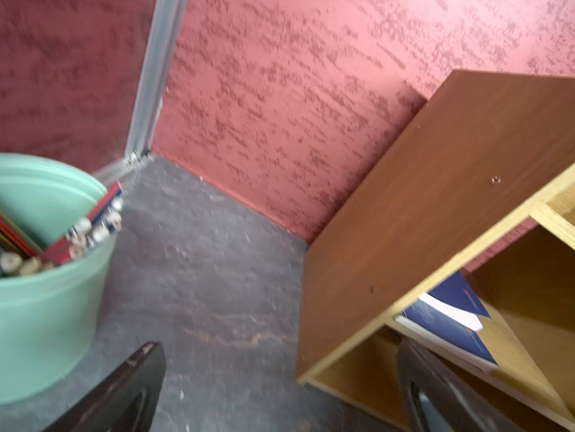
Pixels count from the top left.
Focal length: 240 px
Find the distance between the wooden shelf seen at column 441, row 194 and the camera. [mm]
About 261 millimetres.
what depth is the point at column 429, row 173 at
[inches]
About 11.6 inches.
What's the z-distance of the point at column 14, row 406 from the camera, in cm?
About 19.3 centimetres.
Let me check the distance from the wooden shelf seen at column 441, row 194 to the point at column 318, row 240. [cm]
About 29.3 centimetres.
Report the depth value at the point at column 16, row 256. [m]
About 0.118 metres.
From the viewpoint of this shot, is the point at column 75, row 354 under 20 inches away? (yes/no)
Yes.
